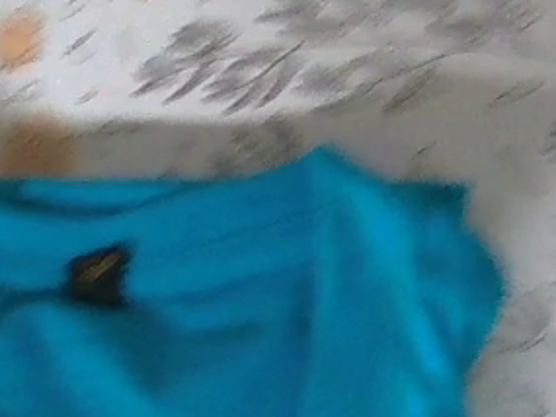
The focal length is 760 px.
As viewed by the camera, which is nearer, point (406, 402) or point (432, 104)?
point (406, 402)

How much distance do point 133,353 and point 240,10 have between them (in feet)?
0.319

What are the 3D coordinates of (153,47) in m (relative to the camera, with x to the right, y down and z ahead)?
(-0.036, -0.046, 0.222)

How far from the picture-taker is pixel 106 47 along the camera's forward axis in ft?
0.744

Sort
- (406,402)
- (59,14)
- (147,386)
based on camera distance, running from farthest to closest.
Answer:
(59,14) > (147,386) > (406,402)

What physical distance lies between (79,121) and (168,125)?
0.031 meters

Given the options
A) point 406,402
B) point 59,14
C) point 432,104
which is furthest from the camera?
point 59,14

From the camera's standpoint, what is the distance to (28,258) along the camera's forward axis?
0.650 ft

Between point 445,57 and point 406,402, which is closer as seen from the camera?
point 406,402

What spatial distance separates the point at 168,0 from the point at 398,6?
0.214 ft

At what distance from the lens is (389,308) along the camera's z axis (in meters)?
0.156

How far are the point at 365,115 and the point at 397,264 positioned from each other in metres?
0.056

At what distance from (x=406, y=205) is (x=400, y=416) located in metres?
0.043

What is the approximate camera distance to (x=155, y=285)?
0.188 meters

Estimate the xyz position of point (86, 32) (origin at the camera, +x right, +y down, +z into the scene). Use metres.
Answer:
(-0.057, -0.052, 0.229)

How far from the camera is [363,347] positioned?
0.517 feet

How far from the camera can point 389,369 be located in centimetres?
15.4

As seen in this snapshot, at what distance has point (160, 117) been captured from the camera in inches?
8.68

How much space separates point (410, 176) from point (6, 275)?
10.9cm

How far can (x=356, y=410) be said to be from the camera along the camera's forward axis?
0.508 ft

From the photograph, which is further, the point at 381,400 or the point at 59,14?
the point at 59,14

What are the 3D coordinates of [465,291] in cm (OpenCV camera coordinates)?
(3.6, 1.6, 15.1)

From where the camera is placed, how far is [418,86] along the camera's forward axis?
0.197m
